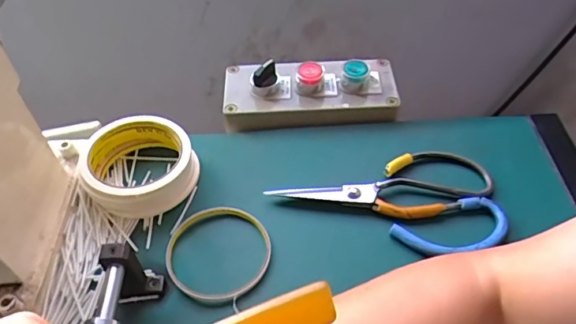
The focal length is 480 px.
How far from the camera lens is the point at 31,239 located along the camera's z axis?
375mm

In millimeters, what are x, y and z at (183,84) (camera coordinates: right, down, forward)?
(-289, -213, 1334)

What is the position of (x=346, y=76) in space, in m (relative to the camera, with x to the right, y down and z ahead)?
(0.059, -0.086, 0.482)

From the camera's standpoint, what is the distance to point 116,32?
4.095ft

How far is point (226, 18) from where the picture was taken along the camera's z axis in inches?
40.40

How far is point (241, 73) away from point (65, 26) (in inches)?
39.35

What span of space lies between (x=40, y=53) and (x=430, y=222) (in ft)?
4.392

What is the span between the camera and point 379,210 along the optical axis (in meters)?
0.405

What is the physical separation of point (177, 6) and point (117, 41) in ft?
0.987

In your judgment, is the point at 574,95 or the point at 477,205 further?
the point at 574,95

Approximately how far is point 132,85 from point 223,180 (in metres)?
1.073

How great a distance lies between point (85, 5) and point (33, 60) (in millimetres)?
309

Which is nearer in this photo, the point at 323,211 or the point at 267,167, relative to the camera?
the point at 323,211

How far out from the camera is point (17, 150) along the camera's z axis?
36.3 centimetres

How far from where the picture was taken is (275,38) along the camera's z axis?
3.495 feet

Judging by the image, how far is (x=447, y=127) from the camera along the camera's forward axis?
0.467m

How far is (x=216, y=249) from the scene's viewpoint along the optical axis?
0.391m

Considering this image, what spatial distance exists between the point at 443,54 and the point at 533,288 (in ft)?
2.672

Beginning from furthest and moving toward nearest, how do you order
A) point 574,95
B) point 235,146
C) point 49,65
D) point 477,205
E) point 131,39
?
1. point 49,65
2. point 131,39
3. point 574,95
4. point 235,146
5. point 477,205

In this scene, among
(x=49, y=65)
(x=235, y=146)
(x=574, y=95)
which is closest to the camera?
(x=235, y=146)

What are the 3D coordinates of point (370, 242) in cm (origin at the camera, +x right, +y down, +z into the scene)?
(6.7, 6.5, 39.2)

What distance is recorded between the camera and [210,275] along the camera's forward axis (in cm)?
37.0

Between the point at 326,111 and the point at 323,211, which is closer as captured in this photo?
the point at 323,211
